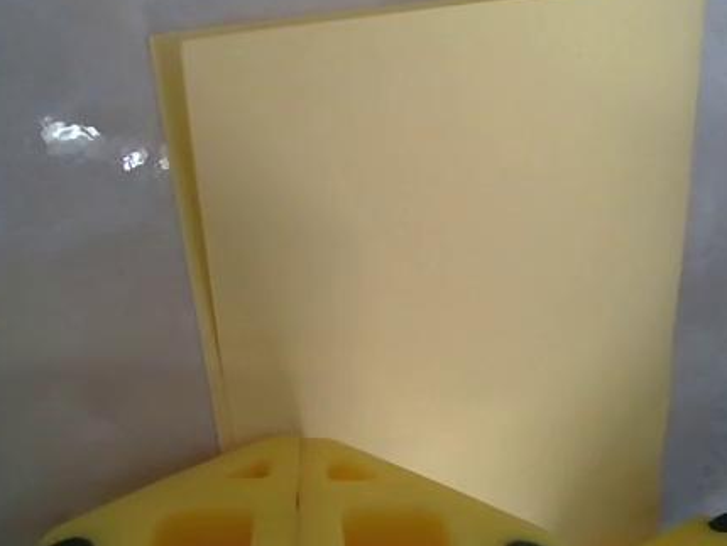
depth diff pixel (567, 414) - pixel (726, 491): -5.8 cm
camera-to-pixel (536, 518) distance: 13.5 cm
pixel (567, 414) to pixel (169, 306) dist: 8.4 cm
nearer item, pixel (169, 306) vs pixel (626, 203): pixel (169, 306)
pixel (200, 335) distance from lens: 8.1 cm
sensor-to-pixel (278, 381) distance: 8.9 cm
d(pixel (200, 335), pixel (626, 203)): 8.2 cm
